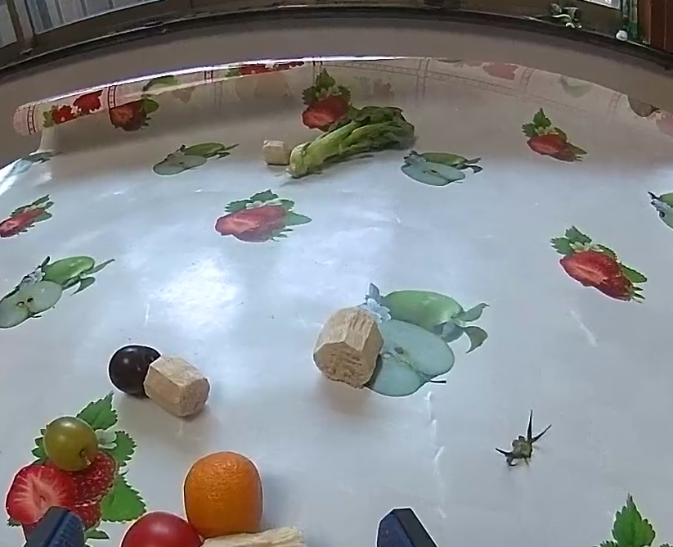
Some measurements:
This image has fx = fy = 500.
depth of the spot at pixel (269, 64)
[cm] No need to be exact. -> 54 centimetres
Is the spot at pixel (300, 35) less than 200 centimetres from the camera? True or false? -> True
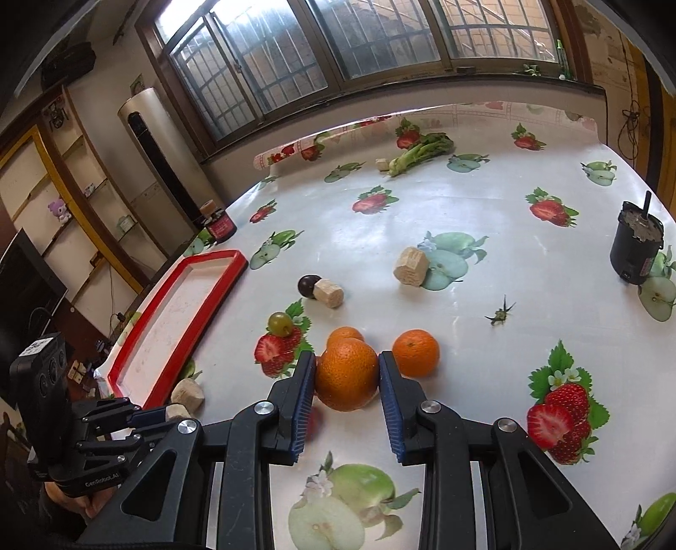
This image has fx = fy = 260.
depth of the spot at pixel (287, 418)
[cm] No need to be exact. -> 8 centimetres
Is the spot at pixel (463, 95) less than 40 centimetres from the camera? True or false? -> False
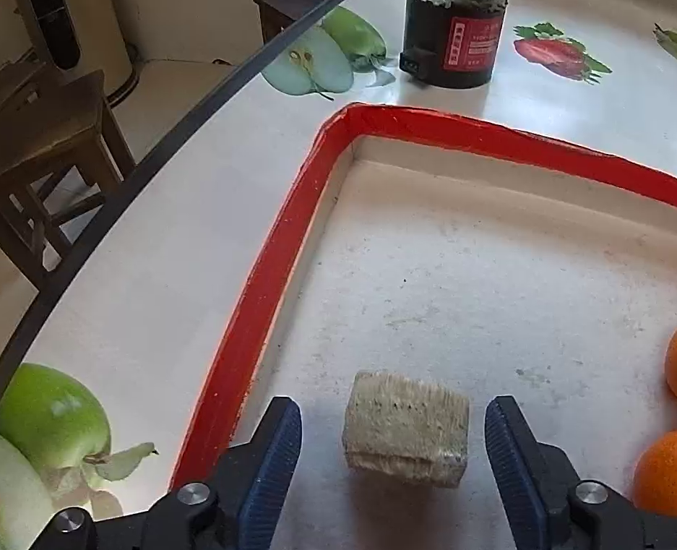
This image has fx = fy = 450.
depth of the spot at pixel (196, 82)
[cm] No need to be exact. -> 162 centimetres
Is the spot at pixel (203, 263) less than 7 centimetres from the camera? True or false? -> False
